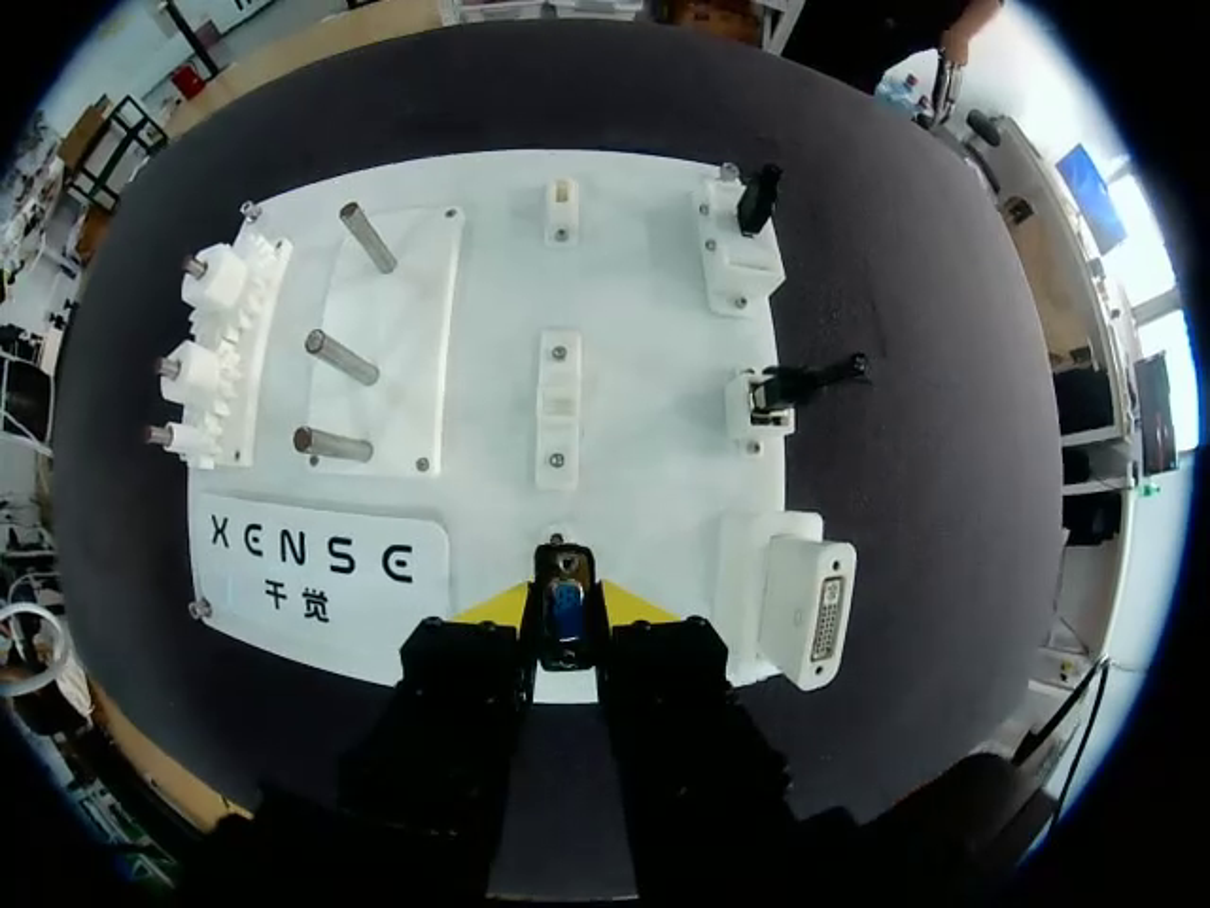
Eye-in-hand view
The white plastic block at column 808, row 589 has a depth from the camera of 3.7 inches.
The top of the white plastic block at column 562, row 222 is 0.7 inches above the work surface.
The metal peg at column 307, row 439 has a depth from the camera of 3.8 inches.
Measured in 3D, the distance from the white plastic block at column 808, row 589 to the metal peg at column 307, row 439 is 5.9 inches.
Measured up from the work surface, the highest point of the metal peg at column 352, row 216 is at 2.1 inches.
